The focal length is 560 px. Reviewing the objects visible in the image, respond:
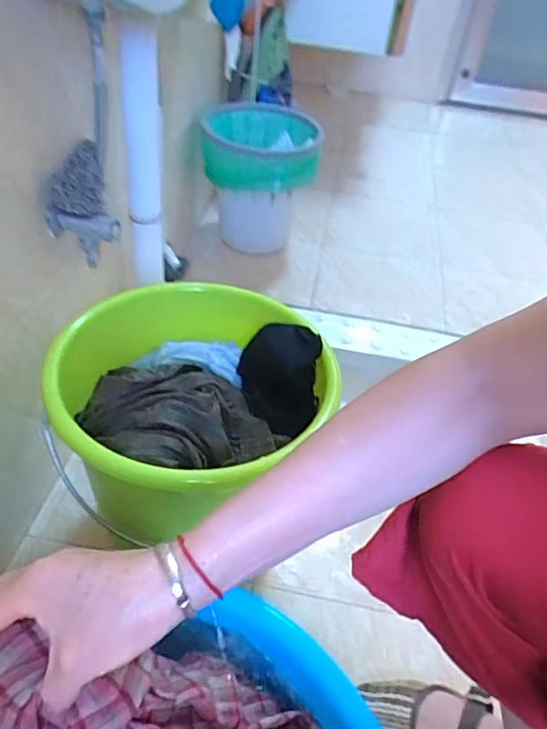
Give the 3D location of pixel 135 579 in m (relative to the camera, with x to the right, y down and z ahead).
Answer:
(-0.075, 0.116, 0.301)

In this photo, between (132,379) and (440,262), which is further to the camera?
(440,262)

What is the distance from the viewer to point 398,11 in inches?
64.49

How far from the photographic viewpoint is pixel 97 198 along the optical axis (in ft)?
2.225

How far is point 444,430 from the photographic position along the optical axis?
32.6cm

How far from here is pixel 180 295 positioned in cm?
71.2

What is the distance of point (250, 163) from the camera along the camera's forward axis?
111.3 centimetres

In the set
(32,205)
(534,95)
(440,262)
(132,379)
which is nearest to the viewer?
(132,379)

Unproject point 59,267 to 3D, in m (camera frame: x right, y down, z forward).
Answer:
(-0.273, -0.124, 0.712)

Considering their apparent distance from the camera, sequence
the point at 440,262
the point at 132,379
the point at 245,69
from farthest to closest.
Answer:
the point at 440,262 > the point at 245,69 > the point at 132,379

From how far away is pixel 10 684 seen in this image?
0.321 metres

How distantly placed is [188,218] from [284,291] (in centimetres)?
30.0

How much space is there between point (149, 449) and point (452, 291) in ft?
3.139

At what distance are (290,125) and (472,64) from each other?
144.4 centimetres

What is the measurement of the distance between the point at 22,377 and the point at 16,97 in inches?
12.43

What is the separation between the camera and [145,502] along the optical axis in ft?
1.818

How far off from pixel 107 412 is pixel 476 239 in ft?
4.085

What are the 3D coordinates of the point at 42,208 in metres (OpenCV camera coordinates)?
(-0.275, -0.185, 0.660)

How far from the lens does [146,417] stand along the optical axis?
21.62 inches

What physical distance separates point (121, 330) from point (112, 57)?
0.347 metres

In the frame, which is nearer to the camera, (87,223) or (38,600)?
(38,600)

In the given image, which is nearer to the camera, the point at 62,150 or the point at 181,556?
the point at 181,556

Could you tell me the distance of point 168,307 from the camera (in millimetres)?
721
